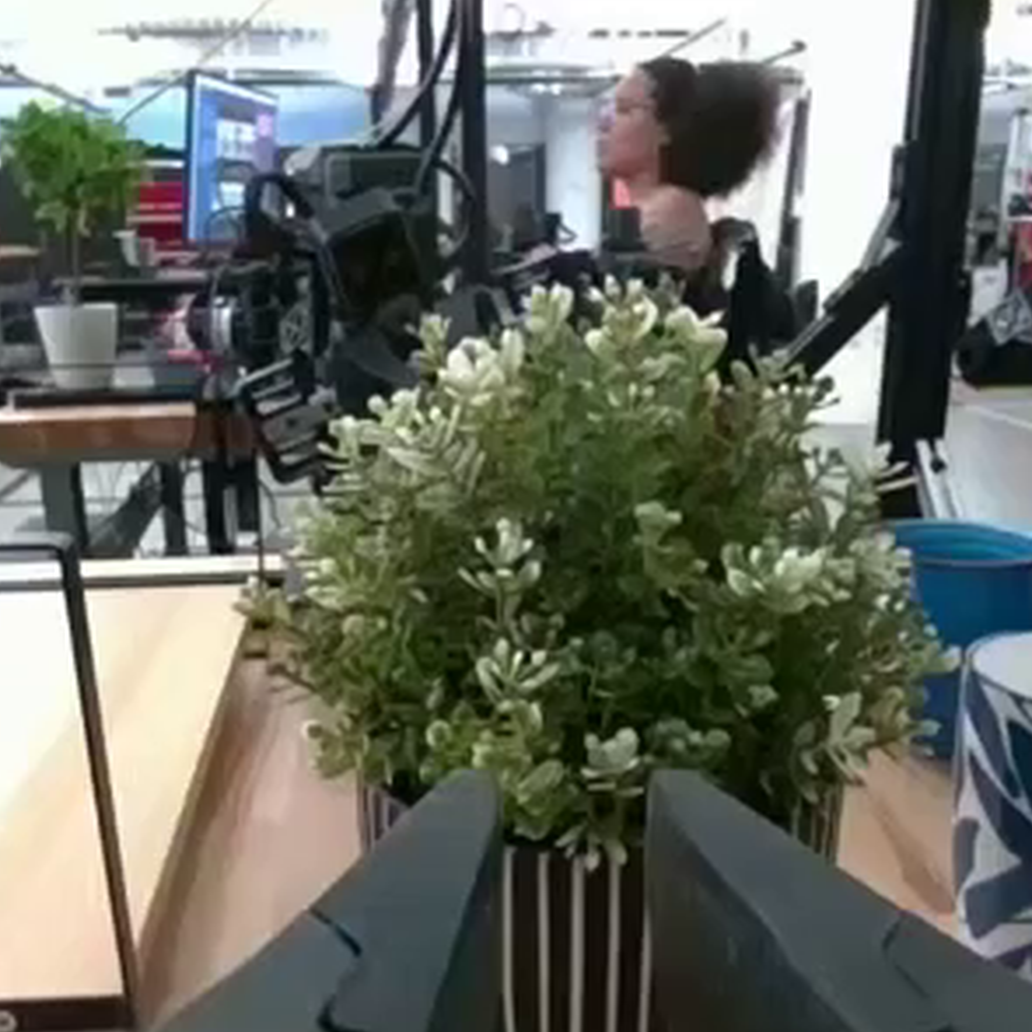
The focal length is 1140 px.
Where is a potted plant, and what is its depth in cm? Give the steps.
Position in the image: (68, 148)
Endpoints: (73, 106), (73, 379)
Size in pixels = 379 - 106 = 273 px
Real size: about 45.4 cm
Depth = focal length * real size / size in pixels = 1140 * 45.4 / 273 = 189.6 cm
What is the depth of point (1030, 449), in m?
2.133
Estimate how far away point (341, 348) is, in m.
0.566
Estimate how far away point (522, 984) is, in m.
0.273
